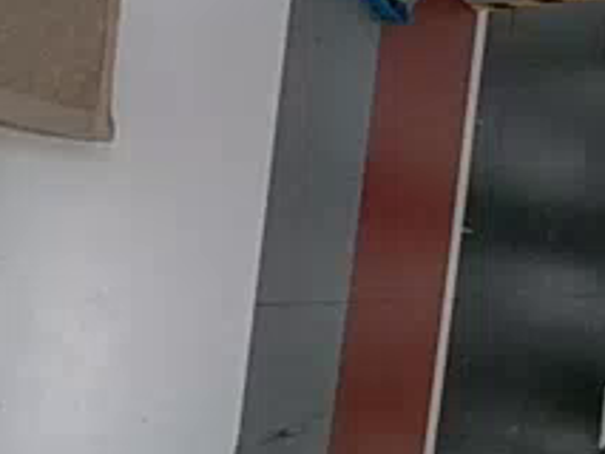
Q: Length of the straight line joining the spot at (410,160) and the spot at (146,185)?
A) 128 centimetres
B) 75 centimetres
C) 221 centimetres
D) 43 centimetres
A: C
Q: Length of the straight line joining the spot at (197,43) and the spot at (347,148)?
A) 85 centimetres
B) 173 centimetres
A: B
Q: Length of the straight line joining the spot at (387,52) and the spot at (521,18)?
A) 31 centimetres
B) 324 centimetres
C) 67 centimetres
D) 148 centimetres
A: D
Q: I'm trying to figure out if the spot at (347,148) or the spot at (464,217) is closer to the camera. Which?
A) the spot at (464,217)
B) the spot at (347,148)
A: B
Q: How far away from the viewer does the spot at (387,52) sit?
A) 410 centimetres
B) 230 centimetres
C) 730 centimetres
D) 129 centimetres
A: B
